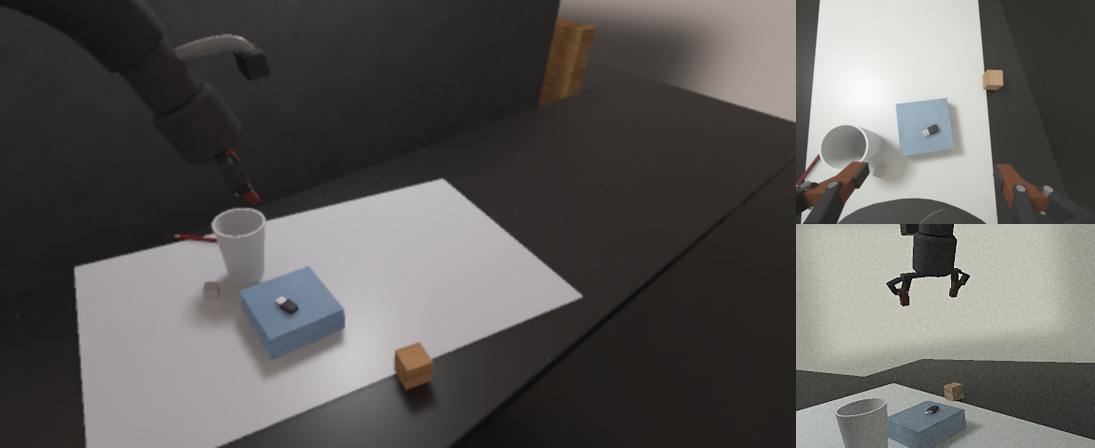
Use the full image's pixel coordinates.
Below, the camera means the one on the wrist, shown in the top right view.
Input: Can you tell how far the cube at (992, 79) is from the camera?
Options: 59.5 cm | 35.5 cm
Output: 35.5 cm
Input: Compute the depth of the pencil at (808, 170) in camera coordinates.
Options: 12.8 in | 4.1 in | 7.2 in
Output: 12.8 in
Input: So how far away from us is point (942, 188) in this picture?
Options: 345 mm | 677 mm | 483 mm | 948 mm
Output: 345 mm
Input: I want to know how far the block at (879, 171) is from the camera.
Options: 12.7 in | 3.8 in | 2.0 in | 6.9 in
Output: 12.7 in
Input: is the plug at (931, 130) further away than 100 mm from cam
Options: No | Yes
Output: Yes
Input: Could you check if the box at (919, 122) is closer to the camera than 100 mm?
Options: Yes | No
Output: No
